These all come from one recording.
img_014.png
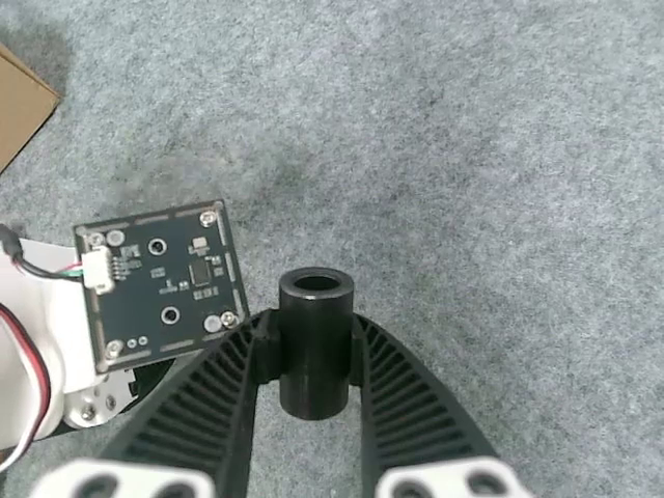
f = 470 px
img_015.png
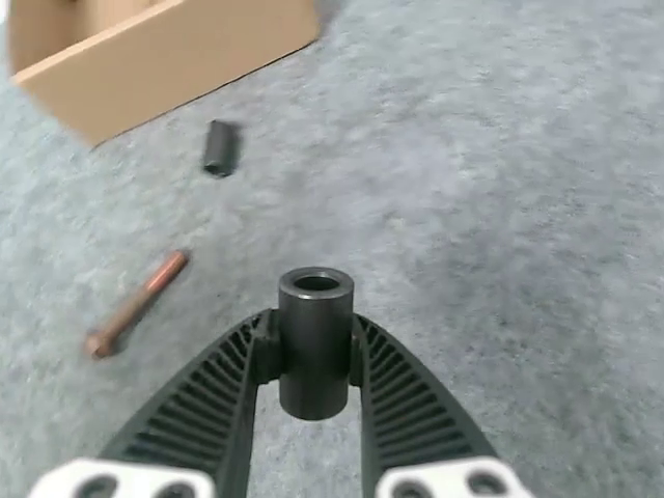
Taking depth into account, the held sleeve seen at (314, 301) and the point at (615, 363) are 16cm apart.
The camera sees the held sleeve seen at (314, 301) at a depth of 12cm.
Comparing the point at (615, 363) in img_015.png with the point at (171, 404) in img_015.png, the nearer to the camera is the point at (171, 404) in img_015.png.
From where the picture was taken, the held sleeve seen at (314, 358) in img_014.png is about 12cm away.
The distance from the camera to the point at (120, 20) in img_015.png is 39cm.
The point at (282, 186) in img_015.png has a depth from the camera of 29cm.
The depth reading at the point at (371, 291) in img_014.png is 23cm.
